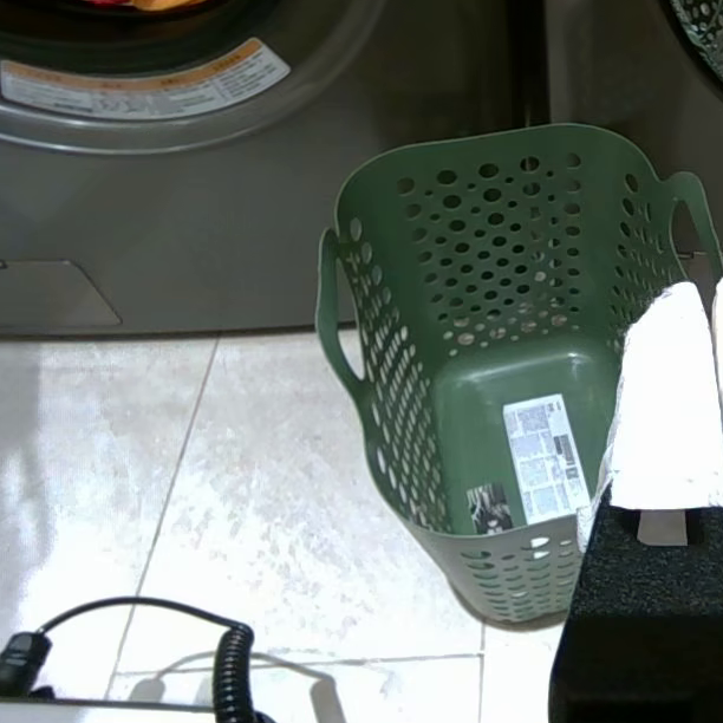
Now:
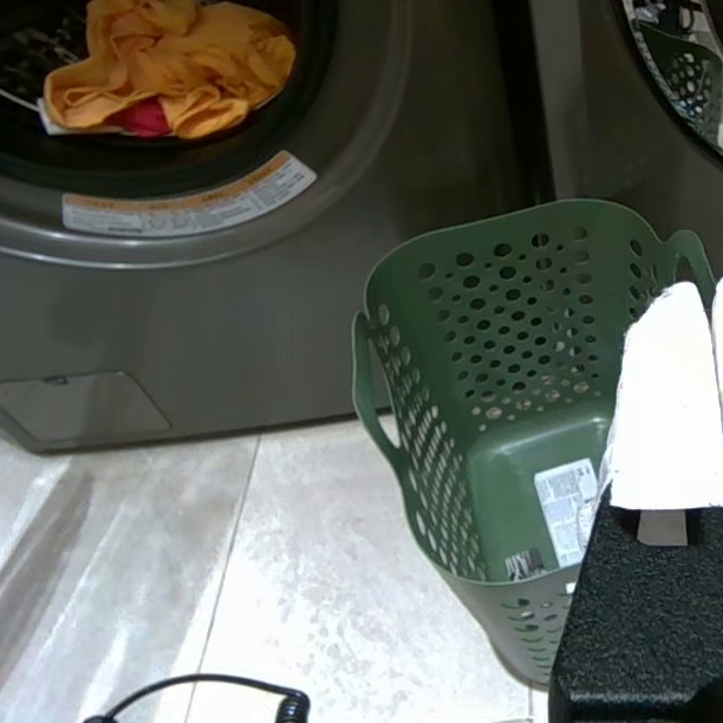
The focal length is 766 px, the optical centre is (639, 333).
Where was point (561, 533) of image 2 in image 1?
[527, 469]
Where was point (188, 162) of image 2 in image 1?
[147, 38]
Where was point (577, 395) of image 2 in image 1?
[553, 327]
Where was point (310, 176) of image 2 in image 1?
[282, 69]
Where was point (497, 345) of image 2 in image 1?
[475, 270]
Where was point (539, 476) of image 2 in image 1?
[508, 408]
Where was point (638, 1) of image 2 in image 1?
out of view
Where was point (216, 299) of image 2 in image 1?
[174, 193]
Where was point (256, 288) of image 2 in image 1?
[218, 186]
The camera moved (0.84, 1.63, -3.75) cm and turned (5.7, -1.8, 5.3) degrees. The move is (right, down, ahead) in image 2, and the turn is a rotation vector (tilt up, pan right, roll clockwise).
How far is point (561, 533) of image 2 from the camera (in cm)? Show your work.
In image 1: (527, 469)
Lens distortion: small
With the camera's turn undone = (527, 469) rotated by (-5.7, 1.8, -5.3) degrees = (566, 557)
Disparity in y = 557 - 533 = 24 px
Pixels from centre = 557 - 333 = 224 px
Depth = (focal length * move down - pixels from centre * move ahead) / disparity = (766 * 1.63 - 224 * (-3.75)) / 24 = (1248.58 - (-840)) / 24 = 2088.58 / 24 = 87.0 cm
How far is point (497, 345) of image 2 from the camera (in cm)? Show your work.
In image 1: (475, 270)
Lens distortion: small
With the camera's turn undone = (475, 270) rotated by (-5.7, 1.8, -5.3) degrees = (499, 361)
Disparity in y = 361 - 345 = 16 px
Pixels from centre = 361 - 333 = 28 px
Depth = (focal length * move down - pixels from centre * move ahead) / disparity = (766 * 1.63 - 28 * (-3.75)) / 16 = (1248.58 - (-105)) / 16 = 1353.58 / 16 = 84.6 cm
